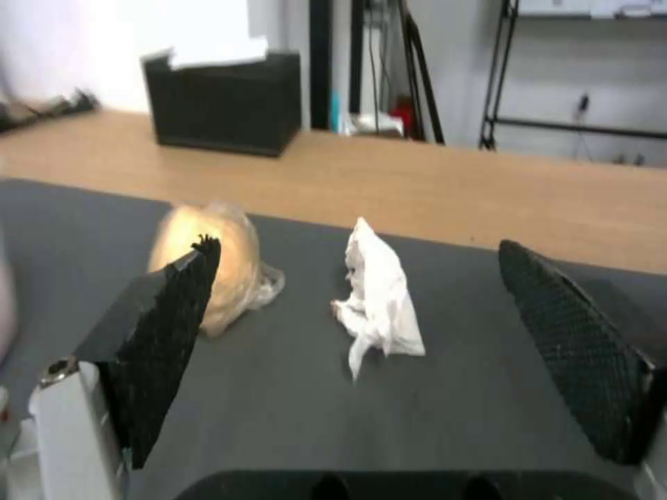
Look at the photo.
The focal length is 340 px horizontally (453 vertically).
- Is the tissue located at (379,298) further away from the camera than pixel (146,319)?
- yes
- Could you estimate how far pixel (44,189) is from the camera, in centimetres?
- Close to 40.7 centimetres.
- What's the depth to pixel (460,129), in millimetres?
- Depth: 2949 millimetres.
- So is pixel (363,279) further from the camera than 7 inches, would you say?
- yes
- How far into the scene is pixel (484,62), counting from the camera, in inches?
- It's roughly 106.7 inches from the lens.
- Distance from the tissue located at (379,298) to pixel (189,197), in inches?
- Straight line: 10.6 inches.
